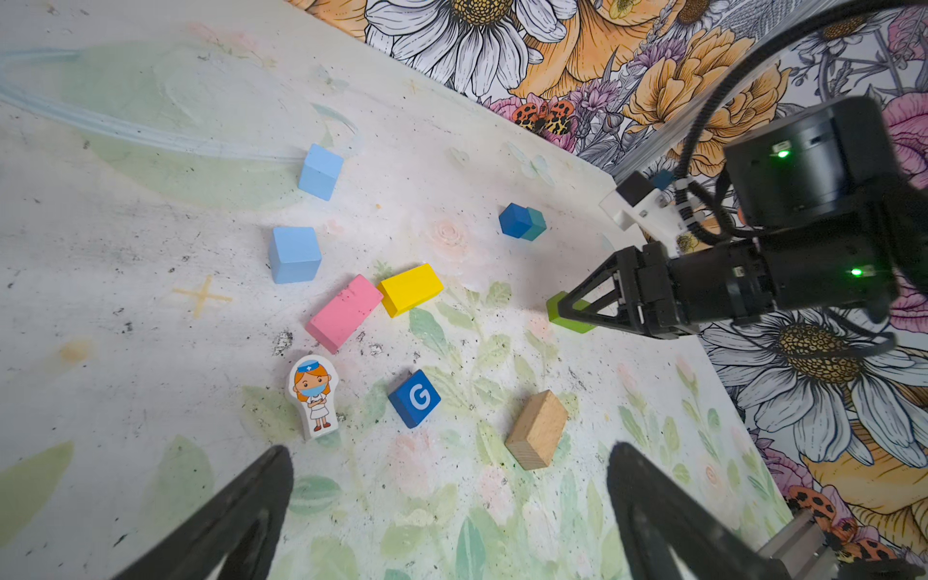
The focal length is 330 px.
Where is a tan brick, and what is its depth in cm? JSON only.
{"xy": [536, 429], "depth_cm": 28.4}
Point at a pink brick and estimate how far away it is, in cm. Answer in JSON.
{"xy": [343, 312], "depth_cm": 25.6}
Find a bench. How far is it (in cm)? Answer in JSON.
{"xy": [125, 382], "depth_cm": 18.3}
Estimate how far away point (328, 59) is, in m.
0.433
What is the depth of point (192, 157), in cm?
26.7
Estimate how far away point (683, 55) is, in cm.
65.6
